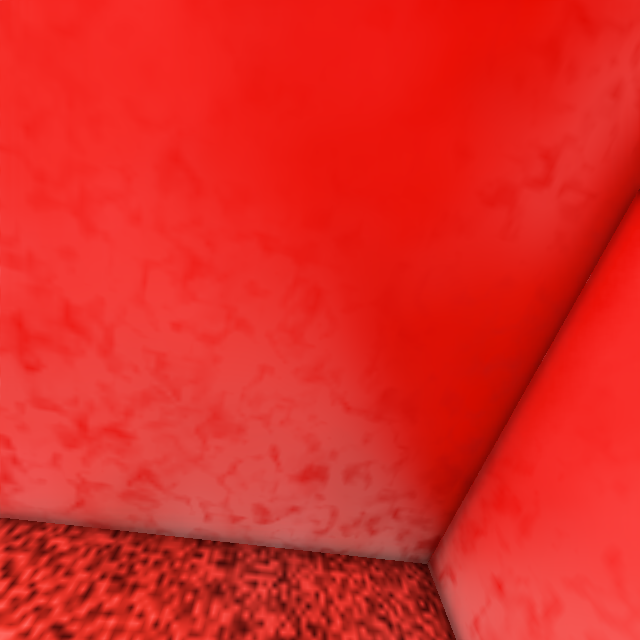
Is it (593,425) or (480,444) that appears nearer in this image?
(593,425)

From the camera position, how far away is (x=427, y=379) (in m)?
0.260

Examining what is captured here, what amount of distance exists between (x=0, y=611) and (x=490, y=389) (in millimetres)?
441

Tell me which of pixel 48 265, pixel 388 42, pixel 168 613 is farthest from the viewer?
pixel 168 613

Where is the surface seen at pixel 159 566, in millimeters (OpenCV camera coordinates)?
(-153, 235, 270)

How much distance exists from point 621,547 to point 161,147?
395 millimetres

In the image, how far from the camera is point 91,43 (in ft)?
0.549

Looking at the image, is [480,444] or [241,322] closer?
[241,322]

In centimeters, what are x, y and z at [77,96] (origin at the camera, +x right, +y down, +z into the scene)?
(-15.0, -13.8, 17.5)

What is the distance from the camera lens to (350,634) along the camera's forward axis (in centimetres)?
26.3

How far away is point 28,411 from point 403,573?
16.27 inches

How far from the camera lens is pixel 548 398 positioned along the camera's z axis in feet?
0.818

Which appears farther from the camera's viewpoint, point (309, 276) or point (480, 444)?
point (480, 444)

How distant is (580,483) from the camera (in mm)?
211

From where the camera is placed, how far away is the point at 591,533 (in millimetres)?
198

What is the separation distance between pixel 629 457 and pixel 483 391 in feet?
0.322

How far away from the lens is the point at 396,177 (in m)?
0.204

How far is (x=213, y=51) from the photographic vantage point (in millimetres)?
173

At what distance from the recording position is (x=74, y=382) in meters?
0.234

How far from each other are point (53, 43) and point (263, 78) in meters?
0.122

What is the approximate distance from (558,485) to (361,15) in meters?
0.362

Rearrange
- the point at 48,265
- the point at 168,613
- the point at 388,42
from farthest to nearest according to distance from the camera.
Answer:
the point at 168,613 > the point at 48,265 > the point at 388,42

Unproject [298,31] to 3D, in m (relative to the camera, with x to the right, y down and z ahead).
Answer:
(-0.013, -0.176, 0.173)
